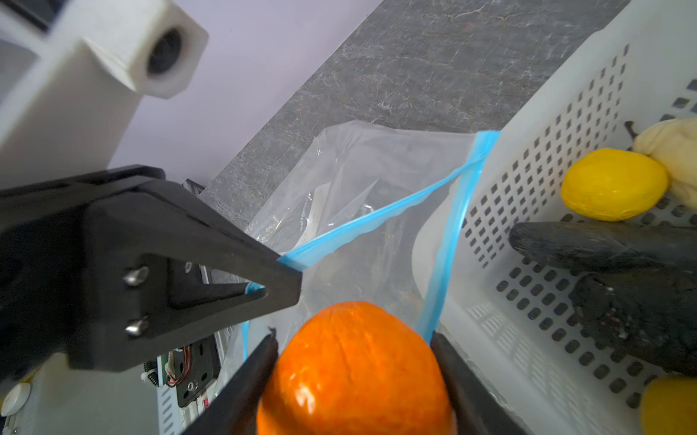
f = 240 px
Q1. Depth of the spot at (619, 197) from the viewer?
A1. 0.175 m.

Q2. Depth of the spot at (86, 127) from the viewer?
A2. 0.094 m.

Q3. Depth of the spot at (640, 377) from the viewer?
A3. 0.169 m.

